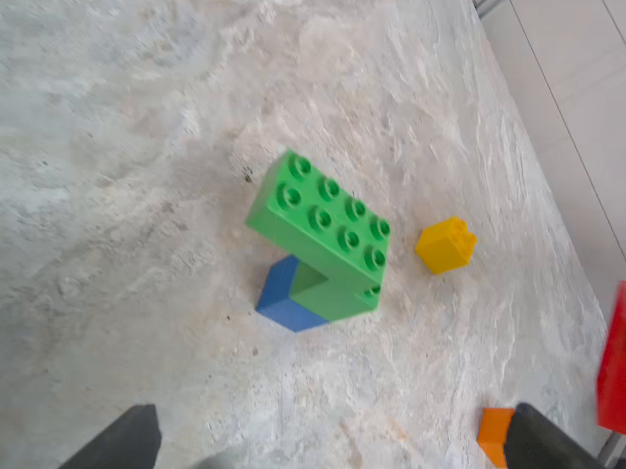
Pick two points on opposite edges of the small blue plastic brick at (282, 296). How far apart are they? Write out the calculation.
Physical size ≈ 3.9 cm
Edges: (270, 269), (299, 331)
Size in the image = √((299 - 270)² + (331 - 269)²) = 68 px
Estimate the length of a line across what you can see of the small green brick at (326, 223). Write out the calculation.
Physical size ≈ 3.5 cm
Edges: (301, 261), (347, 193)
Size in the image = √((347 - 301)² + (261 - 193)²) = 82 px
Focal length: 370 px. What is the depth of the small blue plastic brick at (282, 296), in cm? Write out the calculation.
Depth = focal length × physical size / size in the image = 370 × 3.9 / 68 = 21.2 cm
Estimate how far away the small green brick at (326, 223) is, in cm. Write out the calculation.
Depth = focal length × physical size / size in the image = 370 × 3.5 / 82 = 15.8 cm
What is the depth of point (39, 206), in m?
0.17
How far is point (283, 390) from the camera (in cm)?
21.4
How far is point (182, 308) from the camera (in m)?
0.20
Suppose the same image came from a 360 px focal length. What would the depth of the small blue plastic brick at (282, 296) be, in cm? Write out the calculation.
Depth = focal length × physical size / size in the image = 360 × 3.9 / 68 = 20.6 cm
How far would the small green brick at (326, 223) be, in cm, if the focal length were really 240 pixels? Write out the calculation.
Depth = focal length × physical size / size in the image = 240 × 3.5 / 82 = 10.2 cm
